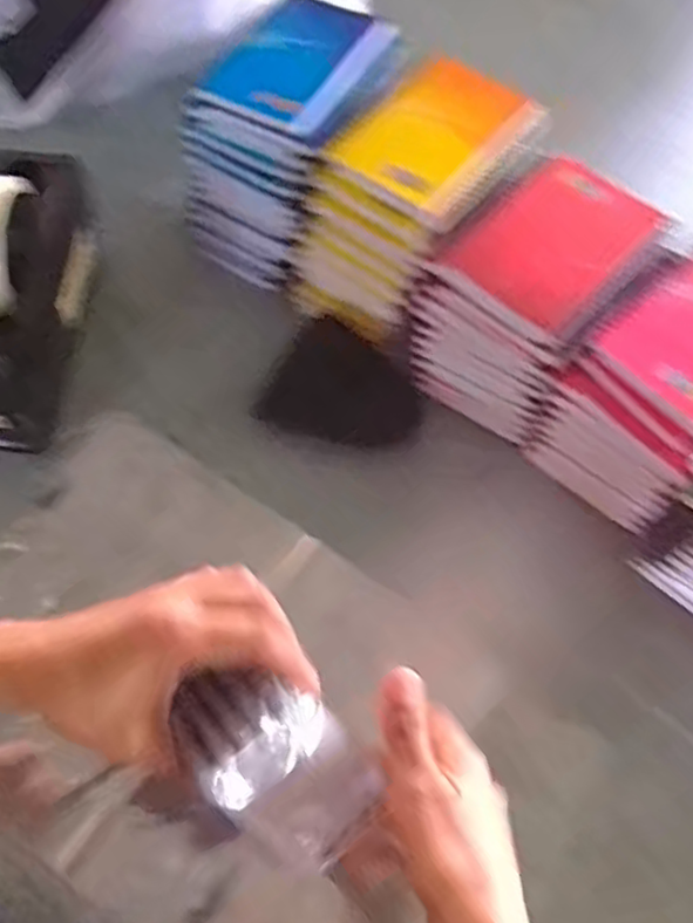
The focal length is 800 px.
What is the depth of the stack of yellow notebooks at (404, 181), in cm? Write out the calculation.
Endpoints: (489, 77), (304, 313)
Real size ≈ 21.6 cm
Size in pixels = √((489 - 304)² + (313 - 77)²) = 300 px
Distance = focal length × real size / size in pixels = 800 × 21.6 / 300 = 57.6 cm
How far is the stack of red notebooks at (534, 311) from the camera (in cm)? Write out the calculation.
Endpoints: (599, 174), (441, 403)
Real size ≈ 19.0 cm
Size in pixels = √((599 - 441)² + (403 - 174)²) = 278 px
Distance = focal length × real size / size in pixels = 800 × 19.0 / 278 = 54.7 cm
